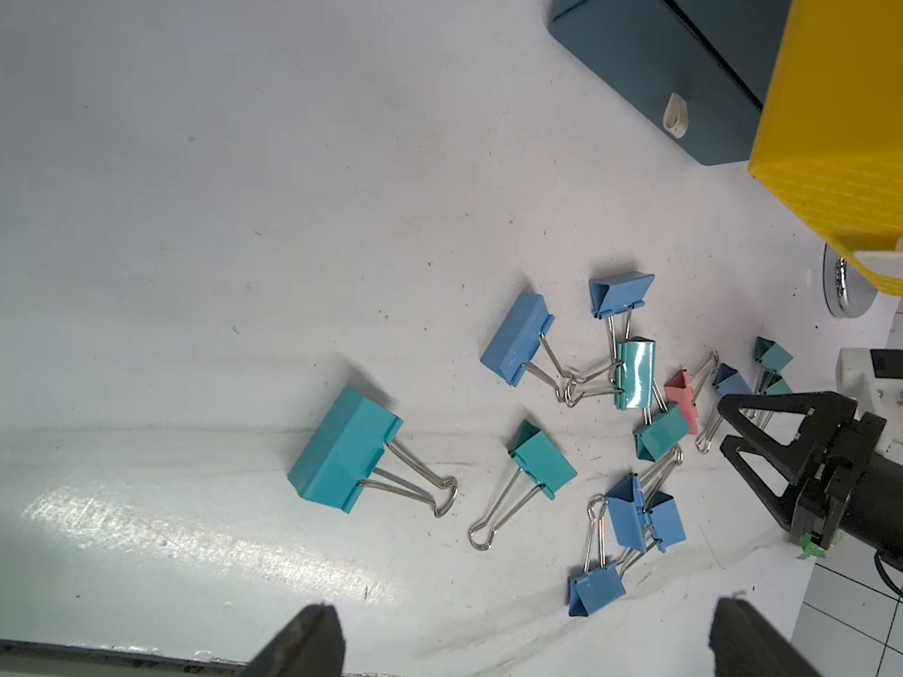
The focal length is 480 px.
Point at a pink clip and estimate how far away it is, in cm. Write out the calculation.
Position in the image: (678, 391)
Edges: (675, 377), (692, 433)
Size in the image = sqrt((692 - 675)^2 + (433 - 377)^2) = 59 px
Real size ≈ 5.0 cm
Depth = focal length * real size / size in the image = 480 * 5.0 / 59 = 40.7 cm
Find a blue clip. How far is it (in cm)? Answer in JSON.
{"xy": [615, 295], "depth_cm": 35.0}
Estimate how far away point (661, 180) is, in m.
0.384
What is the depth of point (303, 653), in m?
0.077
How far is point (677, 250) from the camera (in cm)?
40.9
